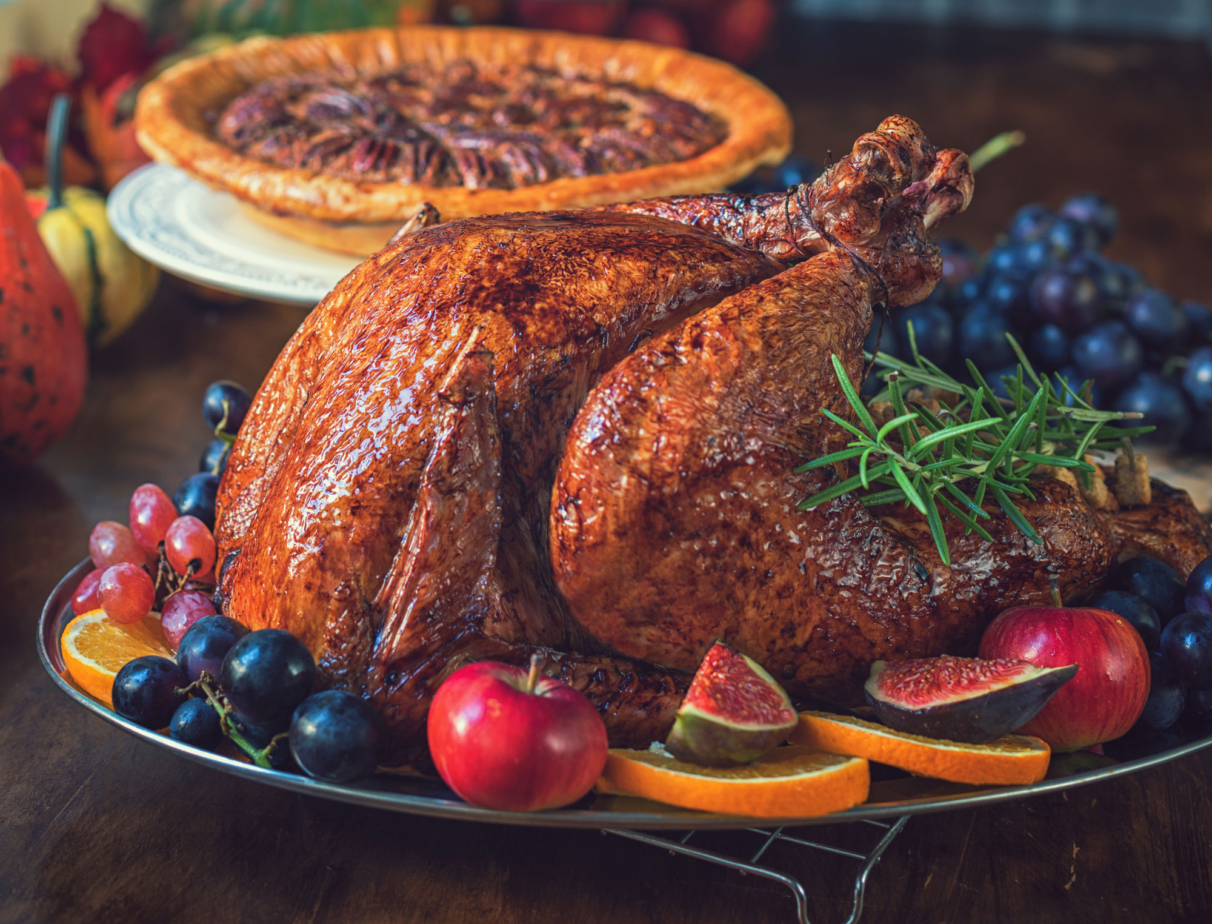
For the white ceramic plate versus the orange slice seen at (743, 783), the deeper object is the white ceramic plate.
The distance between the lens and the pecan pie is 68.3 centimetres.
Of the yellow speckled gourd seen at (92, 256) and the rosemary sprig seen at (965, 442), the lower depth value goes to the rosemary sprig.
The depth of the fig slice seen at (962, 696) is 41.3 centimetres.
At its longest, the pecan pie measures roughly 26.7 centimetres.
